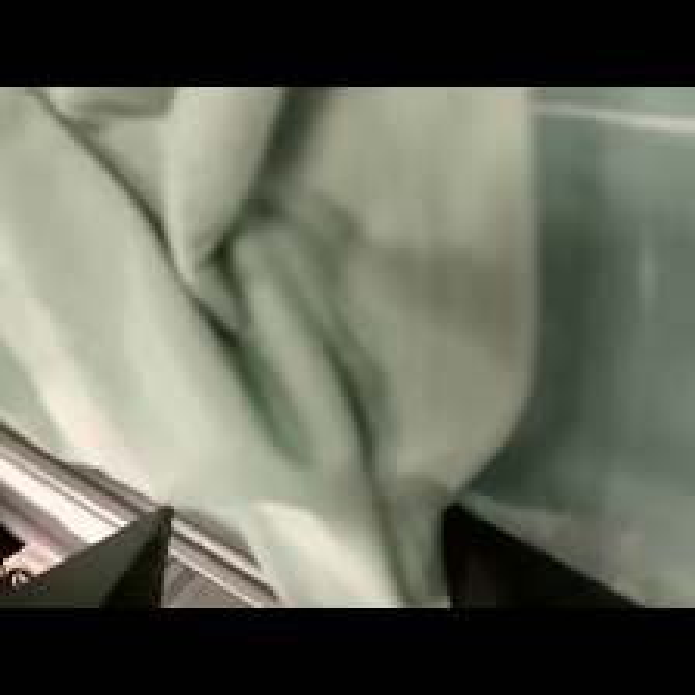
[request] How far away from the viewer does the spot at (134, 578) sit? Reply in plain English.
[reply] That's 16 centimetres.
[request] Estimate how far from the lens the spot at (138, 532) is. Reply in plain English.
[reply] About 17 centimetres from the camera.
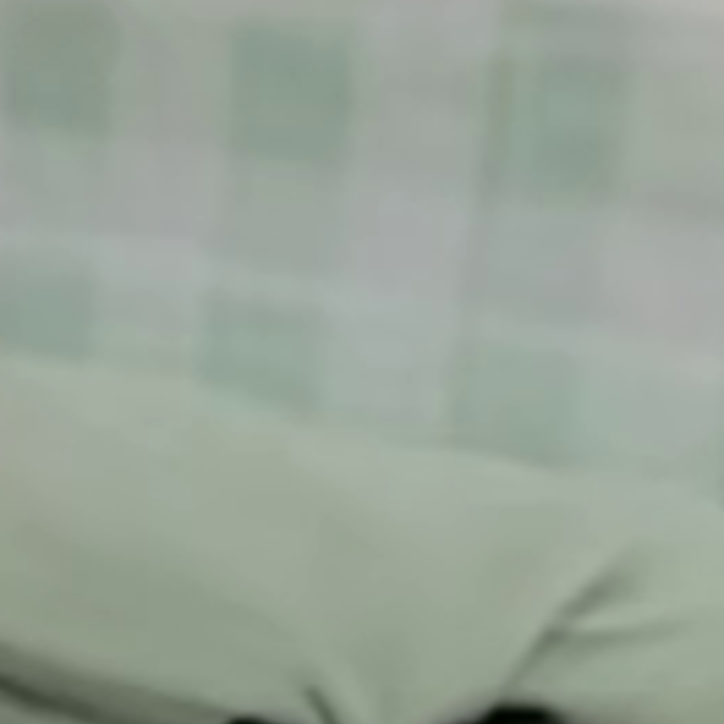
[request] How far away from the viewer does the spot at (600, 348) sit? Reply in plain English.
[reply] That's 36 centimetres.
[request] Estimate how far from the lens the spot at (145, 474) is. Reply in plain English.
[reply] About 41 centimetres from the camera.
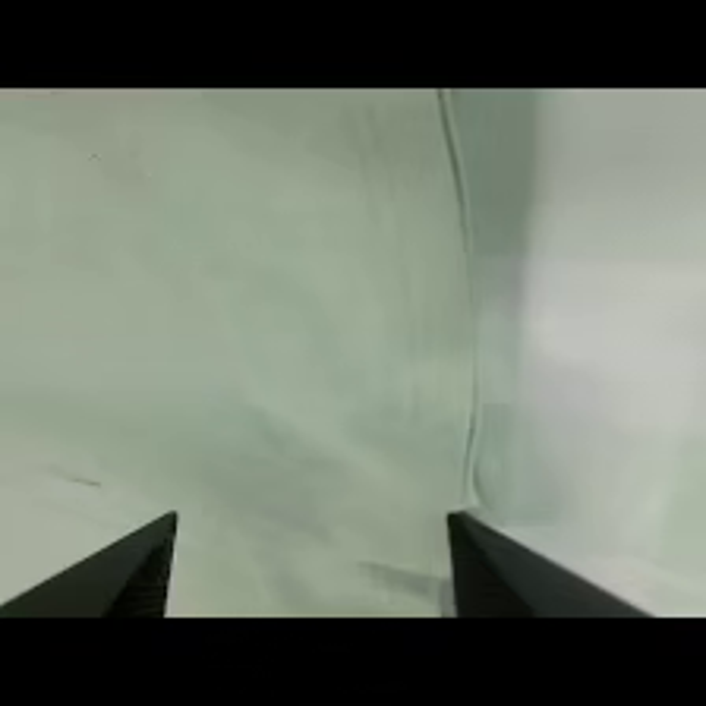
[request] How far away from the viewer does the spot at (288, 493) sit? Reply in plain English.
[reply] That's 26 centimetres.
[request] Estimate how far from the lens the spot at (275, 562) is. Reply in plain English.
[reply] About 28 centimetres from the camera.
